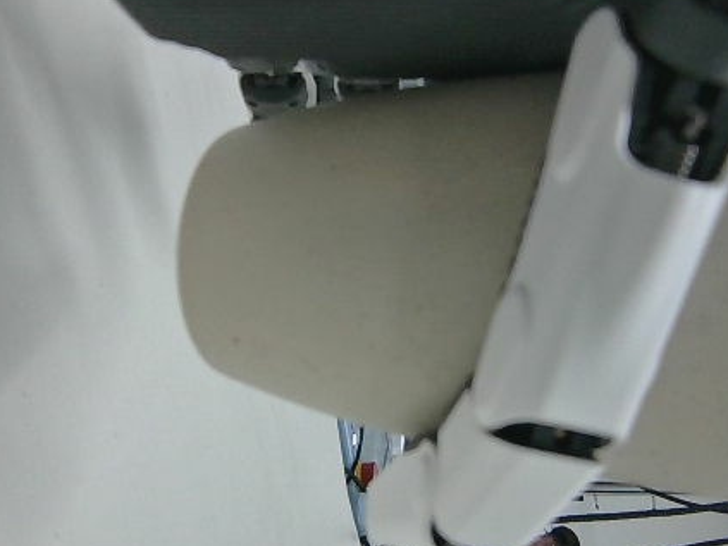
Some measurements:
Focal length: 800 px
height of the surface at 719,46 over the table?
It's 15.6 centimeters up.

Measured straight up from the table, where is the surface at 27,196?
Its height is 0.0 centimeters.

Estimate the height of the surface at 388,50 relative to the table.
It's 12.4 centimeters up.

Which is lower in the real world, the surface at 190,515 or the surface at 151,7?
The surface at 190,515 is lower.

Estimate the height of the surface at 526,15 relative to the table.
Its height is 14.1 centimeters.

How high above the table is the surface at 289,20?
Its height is 11.4 centimeters.

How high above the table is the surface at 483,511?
Its height is 13.4 centimeters.

